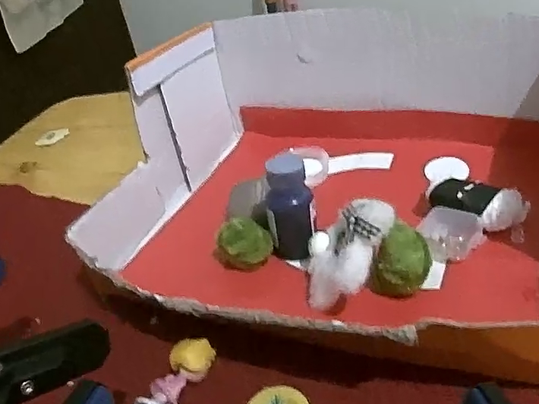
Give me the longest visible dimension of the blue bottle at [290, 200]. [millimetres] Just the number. 61
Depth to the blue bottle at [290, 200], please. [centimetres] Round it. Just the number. 25
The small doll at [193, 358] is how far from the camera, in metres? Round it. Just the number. 0.22
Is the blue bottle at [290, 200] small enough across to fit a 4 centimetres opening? Yes
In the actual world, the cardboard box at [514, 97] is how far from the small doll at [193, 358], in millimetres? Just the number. 273
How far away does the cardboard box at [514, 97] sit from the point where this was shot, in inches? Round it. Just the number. 11
